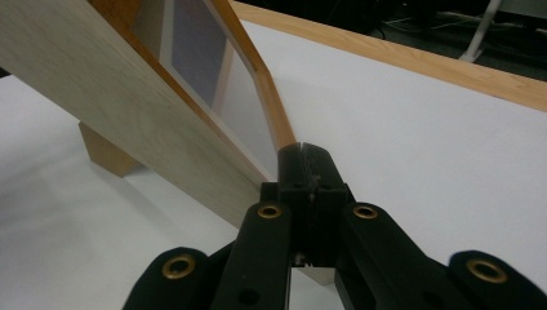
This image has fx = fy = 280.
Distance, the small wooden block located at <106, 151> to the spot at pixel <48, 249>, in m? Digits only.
0.089

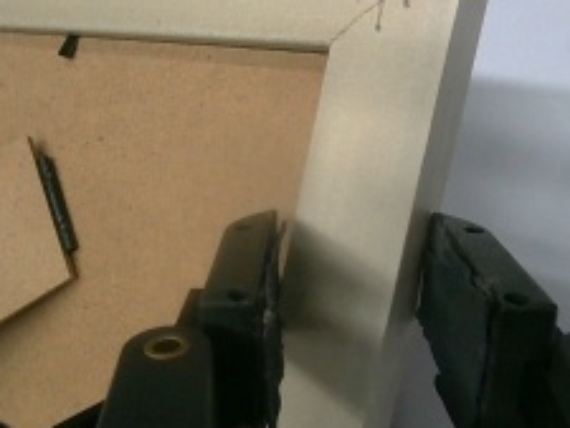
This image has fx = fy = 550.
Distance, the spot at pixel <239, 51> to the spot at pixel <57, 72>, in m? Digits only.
0.070

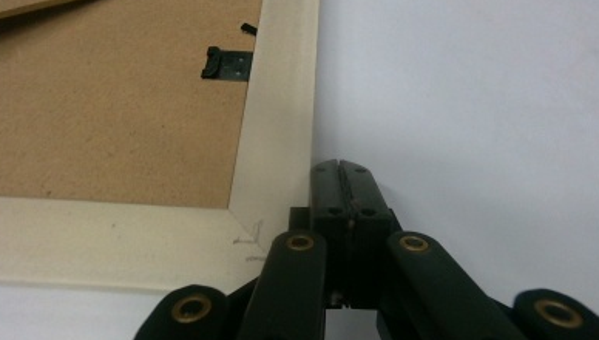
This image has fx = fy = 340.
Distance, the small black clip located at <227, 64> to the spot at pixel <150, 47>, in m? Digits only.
0.038

